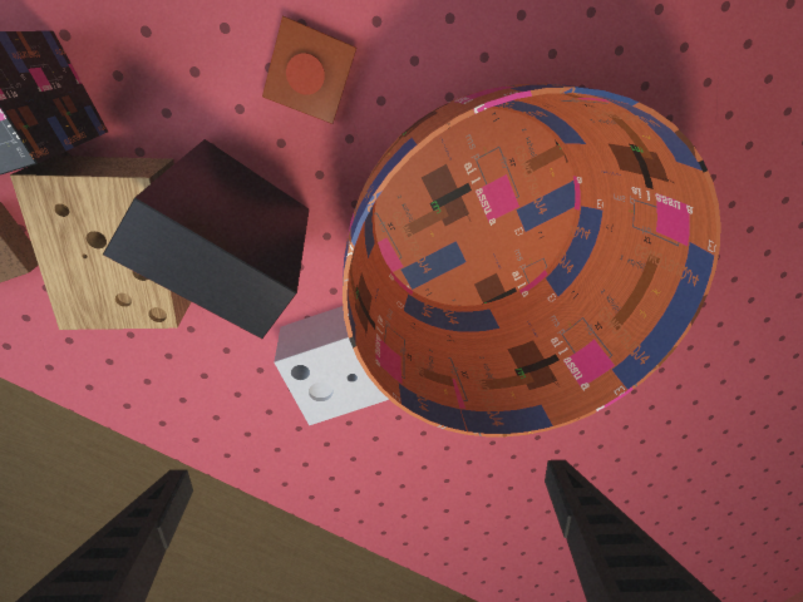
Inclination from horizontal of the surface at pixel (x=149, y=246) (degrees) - 0°
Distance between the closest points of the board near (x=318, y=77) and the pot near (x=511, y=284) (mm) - 51 millimetres
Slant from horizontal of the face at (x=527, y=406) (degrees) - 87°
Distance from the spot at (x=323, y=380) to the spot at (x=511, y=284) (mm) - 213 millimetres
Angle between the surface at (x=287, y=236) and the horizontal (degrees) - 90°
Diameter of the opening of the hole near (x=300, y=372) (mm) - 18 millimetres
